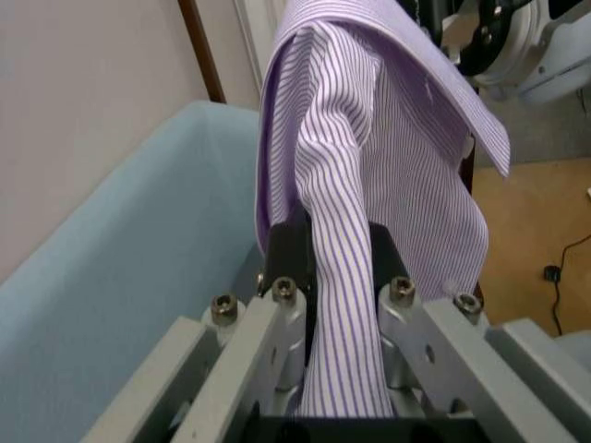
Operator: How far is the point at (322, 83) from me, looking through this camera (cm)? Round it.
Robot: 13cm
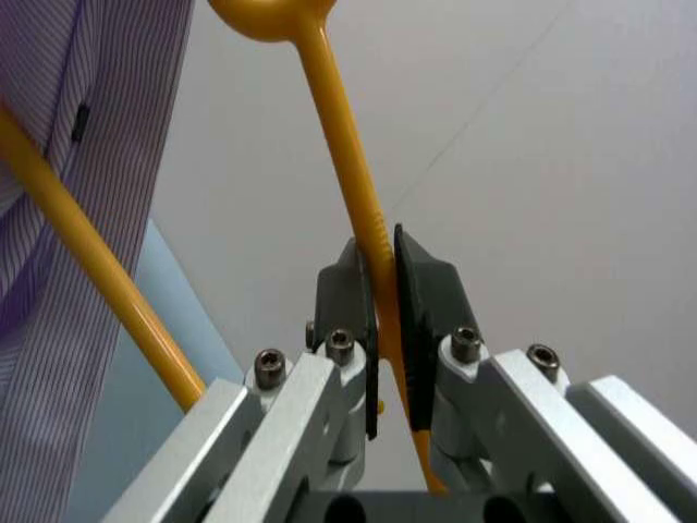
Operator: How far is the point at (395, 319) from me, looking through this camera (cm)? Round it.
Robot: 13cm
